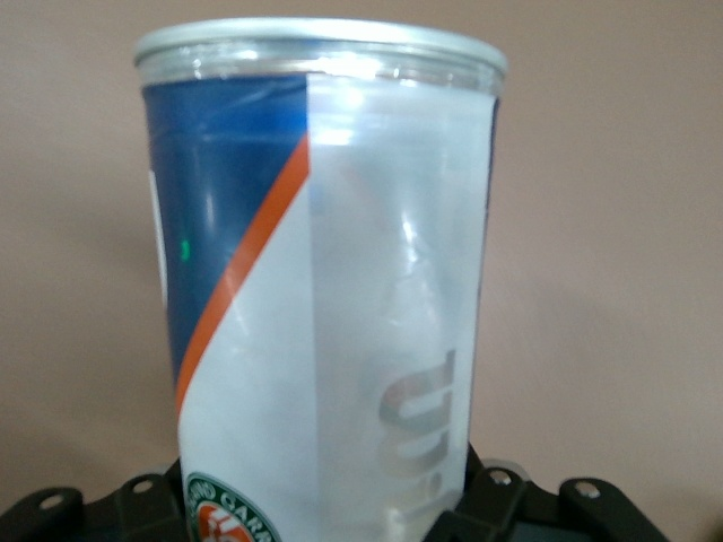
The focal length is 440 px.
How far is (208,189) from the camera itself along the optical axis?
0.087m

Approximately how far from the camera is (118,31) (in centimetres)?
27.9

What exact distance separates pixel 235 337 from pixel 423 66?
0.219 ft

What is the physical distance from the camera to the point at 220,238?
0.290 feet

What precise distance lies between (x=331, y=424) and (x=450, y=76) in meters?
0.078

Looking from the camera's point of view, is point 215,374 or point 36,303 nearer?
point 215,374

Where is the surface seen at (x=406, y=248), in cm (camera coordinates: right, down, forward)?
(0.9, -0.5, 9.4)

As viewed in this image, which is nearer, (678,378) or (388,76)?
(388,76)

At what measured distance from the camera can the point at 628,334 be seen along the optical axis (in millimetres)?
288

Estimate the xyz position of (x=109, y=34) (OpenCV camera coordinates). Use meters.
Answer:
(-0.165, -0.154, 0.279)

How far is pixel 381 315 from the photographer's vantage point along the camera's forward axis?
0.095 meters

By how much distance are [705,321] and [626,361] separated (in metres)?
0.060

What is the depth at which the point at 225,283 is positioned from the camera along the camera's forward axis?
0.090 m

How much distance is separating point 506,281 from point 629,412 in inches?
4.78

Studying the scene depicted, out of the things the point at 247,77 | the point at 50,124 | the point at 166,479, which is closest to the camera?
the point at 247,77

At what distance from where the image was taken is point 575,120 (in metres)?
0.286

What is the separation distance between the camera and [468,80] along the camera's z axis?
0.308 ft
